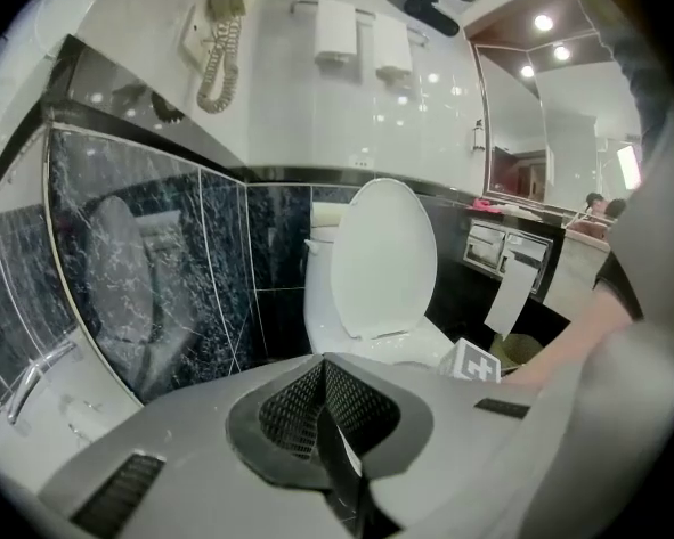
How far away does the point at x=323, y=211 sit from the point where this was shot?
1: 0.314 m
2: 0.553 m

2: 0.553 m

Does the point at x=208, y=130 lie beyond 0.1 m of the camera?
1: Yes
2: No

1: Yes

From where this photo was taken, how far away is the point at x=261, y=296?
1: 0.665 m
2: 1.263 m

1: 0.665 m

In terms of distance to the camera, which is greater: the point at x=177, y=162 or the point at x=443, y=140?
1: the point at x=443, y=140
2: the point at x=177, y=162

1: the point at x=443, y=140

